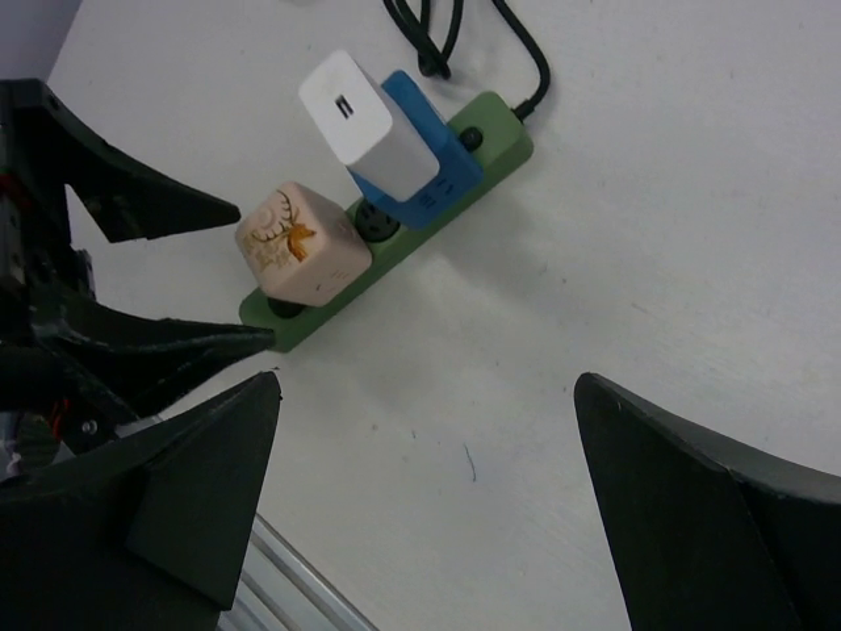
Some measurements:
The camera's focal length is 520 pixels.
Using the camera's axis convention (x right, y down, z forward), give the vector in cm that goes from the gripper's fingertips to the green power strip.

(4.9, -12.8, 17.4)

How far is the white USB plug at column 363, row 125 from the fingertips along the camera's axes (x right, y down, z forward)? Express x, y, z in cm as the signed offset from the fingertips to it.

(-2.9, -10.6, 8.1)

